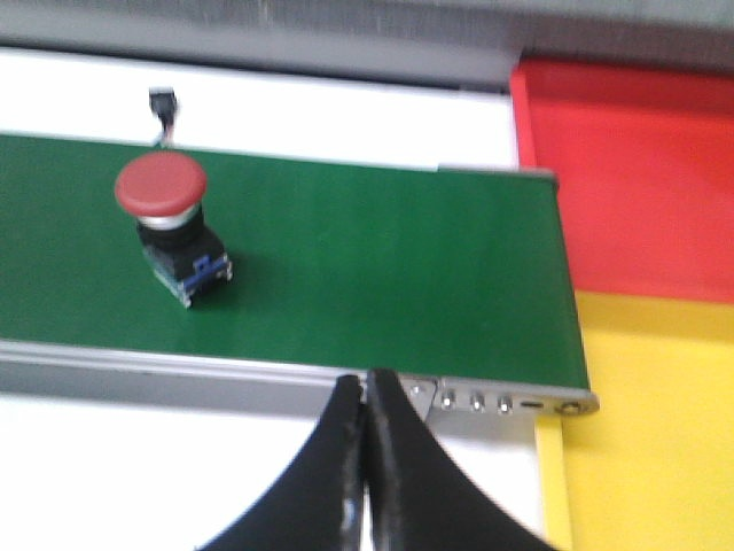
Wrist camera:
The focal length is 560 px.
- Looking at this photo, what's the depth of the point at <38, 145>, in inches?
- 14.1 in
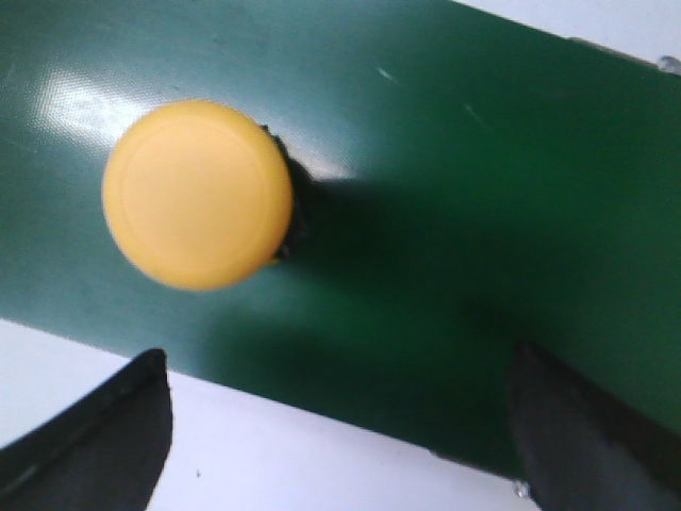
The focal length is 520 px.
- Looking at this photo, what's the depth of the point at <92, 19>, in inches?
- 6.8 in
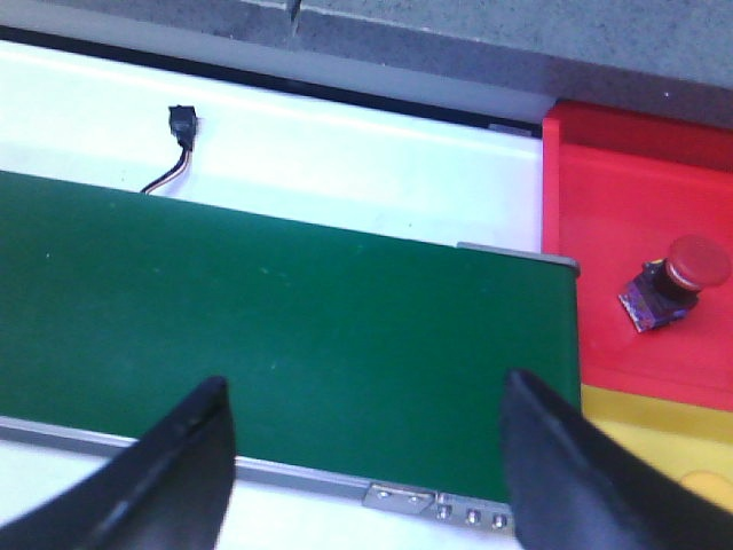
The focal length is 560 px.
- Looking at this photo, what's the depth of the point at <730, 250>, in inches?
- 17.9 in
